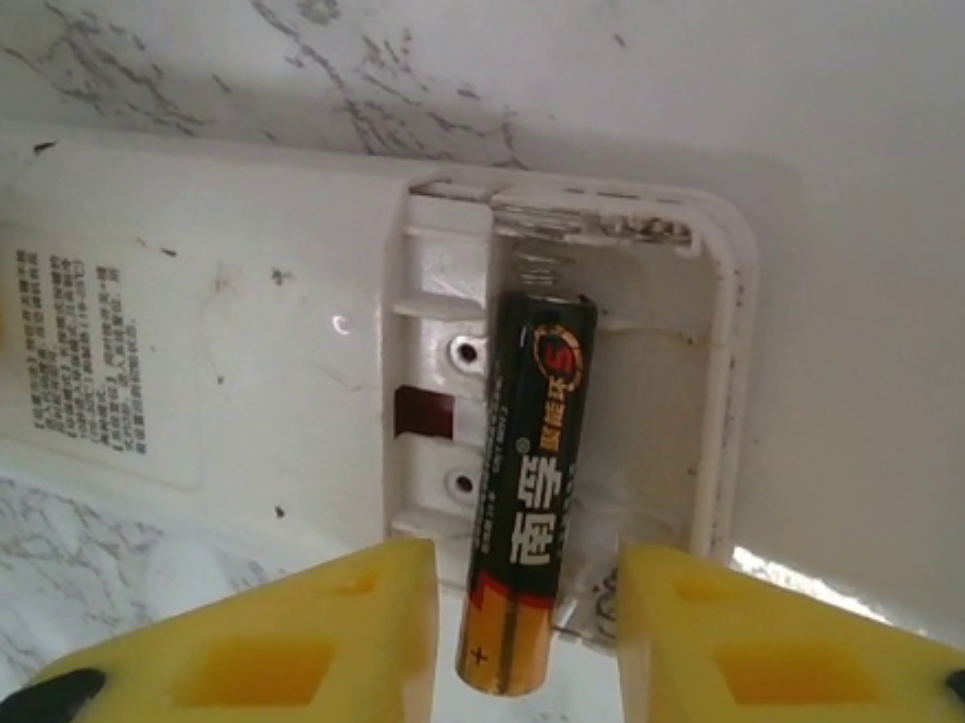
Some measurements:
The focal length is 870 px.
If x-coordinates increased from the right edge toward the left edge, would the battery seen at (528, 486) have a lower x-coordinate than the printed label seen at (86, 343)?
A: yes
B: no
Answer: A
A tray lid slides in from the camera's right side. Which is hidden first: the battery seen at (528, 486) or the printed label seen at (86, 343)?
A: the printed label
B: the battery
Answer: B
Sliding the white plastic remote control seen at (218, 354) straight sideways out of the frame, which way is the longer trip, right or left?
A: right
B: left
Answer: A
